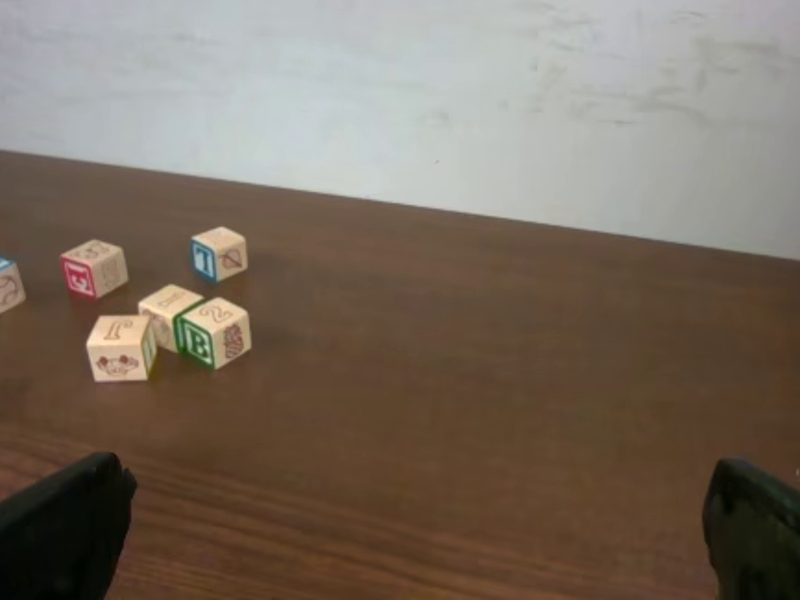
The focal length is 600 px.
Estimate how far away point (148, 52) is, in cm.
61.3
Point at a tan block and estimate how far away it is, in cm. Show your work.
Position in the image: (121, 344)
Edges: (121, 316), (121, 379)
Size in the image = 379 − 316 = 63 px
Real size ≈ 3.8 cm
Distance = focal length × real size / size in the image = 600 × 3.8 / 63 = 36.2 cm
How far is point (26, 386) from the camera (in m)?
0.356
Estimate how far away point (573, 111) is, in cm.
56.7
